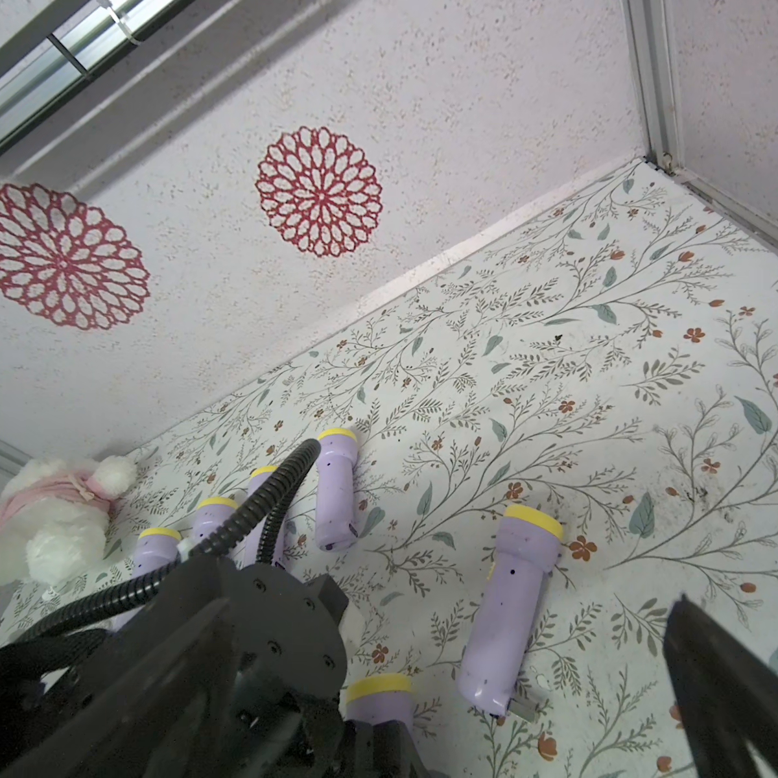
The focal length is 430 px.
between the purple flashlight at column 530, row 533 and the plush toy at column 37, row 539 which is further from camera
The plush toy.

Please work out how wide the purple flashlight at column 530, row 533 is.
3.6 centimetres.

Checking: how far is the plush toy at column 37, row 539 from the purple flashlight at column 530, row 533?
58.9 centimetres.

